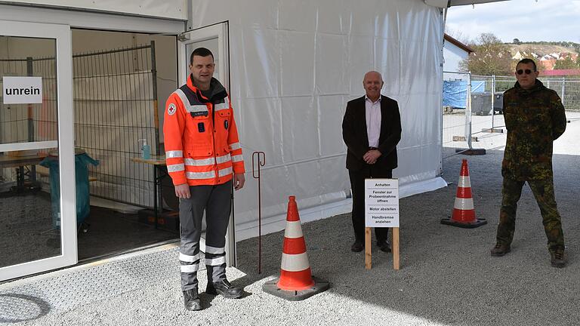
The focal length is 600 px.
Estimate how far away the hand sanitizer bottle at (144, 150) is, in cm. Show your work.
Edges: (144, 138), (145, 159)
Physical span: about 25.3 cm
Span in pixels = sqrt((145 - 144)^2 + (159 - 138)^2) = 21 px
Depth = focal length * physical span / span in pixels = 600 * 25.3 / 21 = 722.9 cm
